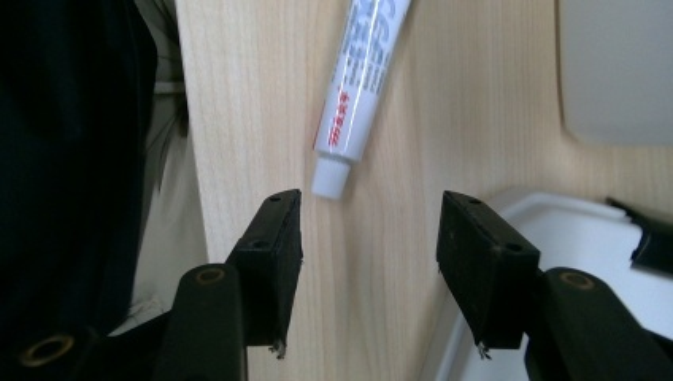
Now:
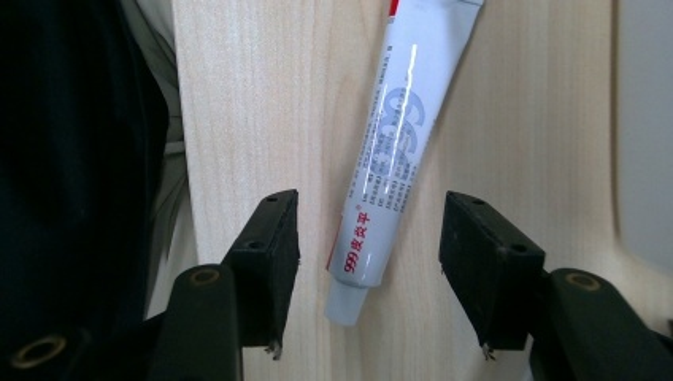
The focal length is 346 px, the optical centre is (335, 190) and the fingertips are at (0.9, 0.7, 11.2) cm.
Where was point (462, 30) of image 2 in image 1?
out of view
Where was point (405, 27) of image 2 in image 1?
out of view
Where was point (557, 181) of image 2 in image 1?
[512, 77]
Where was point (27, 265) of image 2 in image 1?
[27, 177]
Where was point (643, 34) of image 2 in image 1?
out of view
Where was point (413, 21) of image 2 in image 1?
out of view
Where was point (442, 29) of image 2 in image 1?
out of view
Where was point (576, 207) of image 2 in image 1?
[529, 99]
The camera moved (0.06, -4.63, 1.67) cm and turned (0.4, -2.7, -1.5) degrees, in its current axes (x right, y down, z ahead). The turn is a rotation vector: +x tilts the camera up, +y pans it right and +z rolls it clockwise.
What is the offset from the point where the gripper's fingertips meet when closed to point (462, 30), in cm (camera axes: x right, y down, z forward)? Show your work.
In image 1: out of view, so can't triangulate
Estimated depth: about 12.9 cm
Right of the camera = (x - centre x) * depth / focal length = (462 - 335) * 12.9 / 346 = 4.7 cm
Down from the camera = (y - centre y) * depth / focal length = (30 - 190) * 12.9 / 346 = -6.0 cm
From the fingertips = (right, down, depth) - fingertips = (4.7, -6.0, 12.9) - (0.9, 0.7, 11.2) = (3.8, -6.7, 1.7) cm
If I closed now, would that point be between the fingertips? no
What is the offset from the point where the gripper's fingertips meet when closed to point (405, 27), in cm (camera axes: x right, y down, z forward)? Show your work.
In image 1: out of view, so can't triangulate
Estimated depth: about 12.6 cm
Right of the camera = (x - centre x) * depth / focal length = (405 - 335) * 12.6 / 346 = 2.5 cm
Down from the camera = (y - centre y) * depth / focal length = (27 - 190) * 12.6 / 346 = -5.9 cm
From the fingertips = (right, down, depth) - fingertips = (2.5, -5.9, 12.6) - (0.9, 0.7, 11.2) = (1.6, -6.6, 1.4) cm
If I closed now, would that point be between the fingertips? no
